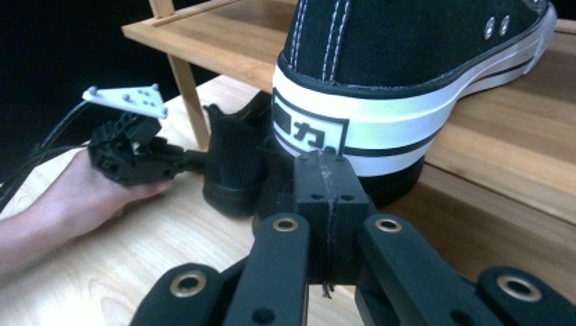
How far away from the viewer does the spot at x=130, y=250 sit?
A) 33 cm
B) 72 cm
C) 7 cm
D) 15 cm
A
Estimate the distance between the camera and the spot at x=163, y=25.
A) 13 cm
B) 8 cm
C) 32 cm
D) 20 cm
C
Camera-to-spot at x=344, y=314 range?
A) 41 cm
B) 27 cm
B
what is distance between the spot at x=21, y=240 and the spot at x=344, y=314
A) 125 cm
B) 62 cm
C) 251 cm
D) 31 cm
D
